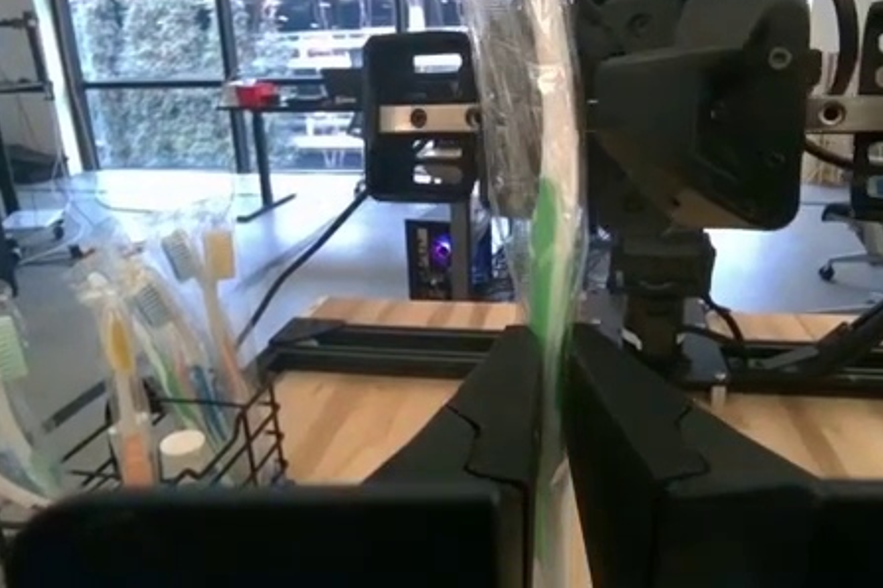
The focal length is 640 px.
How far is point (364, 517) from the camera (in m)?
0.035
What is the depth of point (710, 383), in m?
0.556
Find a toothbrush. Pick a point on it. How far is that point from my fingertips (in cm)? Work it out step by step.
Where the fingertips would meet: pixel (553, 350), depth ~ 11.0 cm
Toothbrush: pixel (188, 265), depth ~ 36.5 cm
Ahead = object depth - fingertip depth = 36.5 - 11.0 = 25.5 cm
Right of the fingertips ~ -18.5 cm
Down from the fingertips ~ -0.4 cm
Total distance = sqrt(ahead**2 + right**2 + down**2) = sqrt(25.5**2 + (-18.5)**2 + (-0.4)**2) = 31.5 cm
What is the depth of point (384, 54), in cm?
21.4
